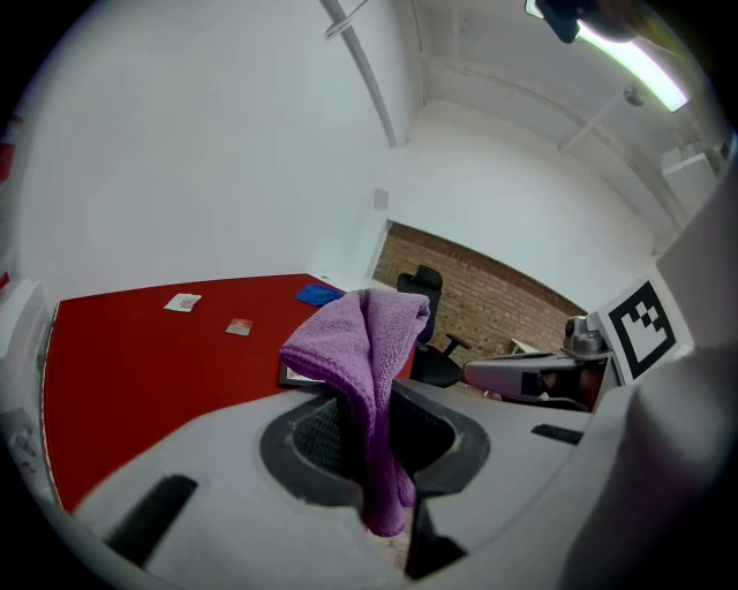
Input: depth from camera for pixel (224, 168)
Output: 422 millimetres
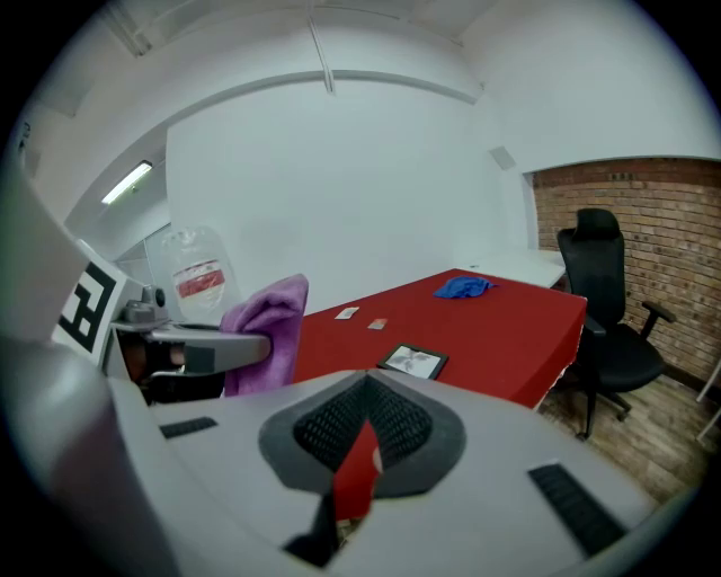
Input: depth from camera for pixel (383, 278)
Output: 980 millimetres
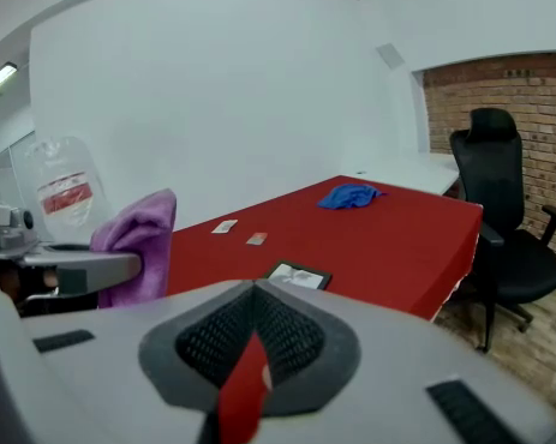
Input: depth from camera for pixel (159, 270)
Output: 150 millimetres
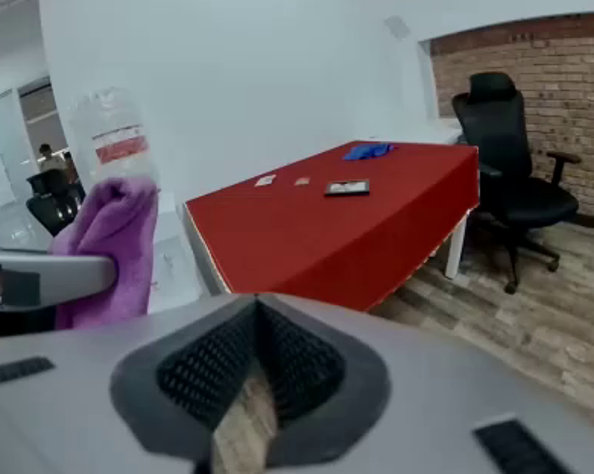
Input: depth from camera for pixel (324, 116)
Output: 1313 millimetres
